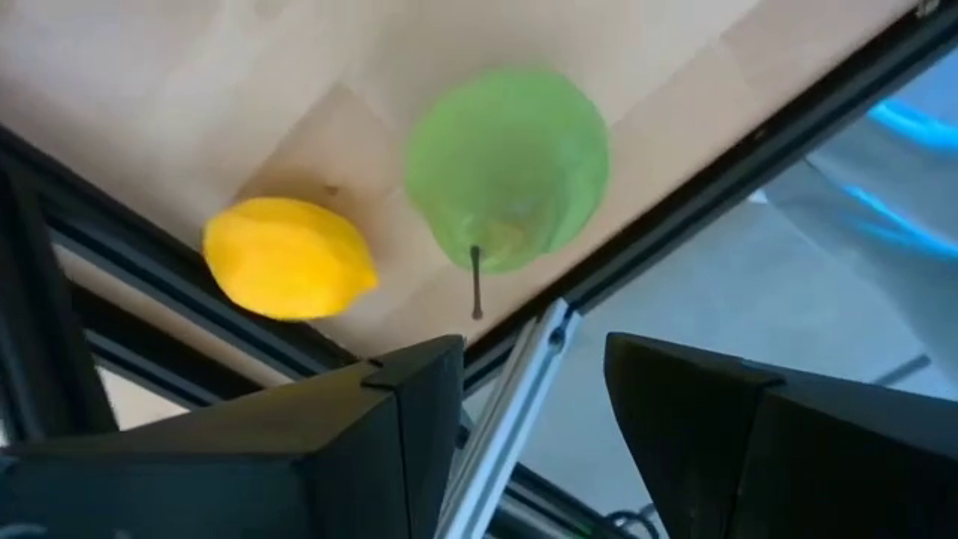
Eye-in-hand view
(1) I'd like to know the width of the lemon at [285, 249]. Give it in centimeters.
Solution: It measures about 6.4 cm.
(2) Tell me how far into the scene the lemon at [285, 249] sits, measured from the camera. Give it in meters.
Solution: About 0.187 m.
